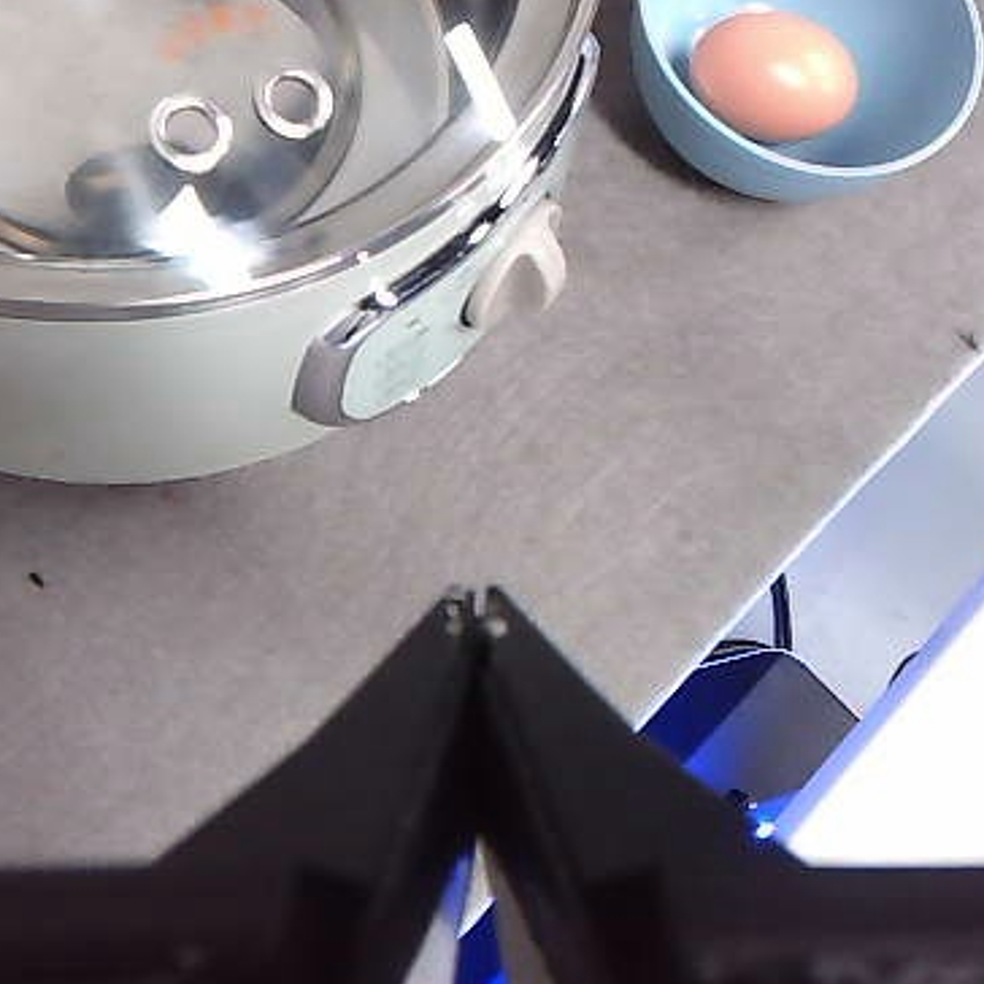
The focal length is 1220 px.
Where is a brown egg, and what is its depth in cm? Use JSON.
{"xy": [774, 74], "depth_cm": 40.9}
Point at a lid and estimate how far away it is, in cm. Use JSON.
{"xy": [25, 74], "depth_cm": 37.4}
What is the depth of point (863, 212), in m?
0.444
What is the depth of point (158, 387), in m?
0.281
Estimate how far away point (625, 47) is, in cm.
45.0
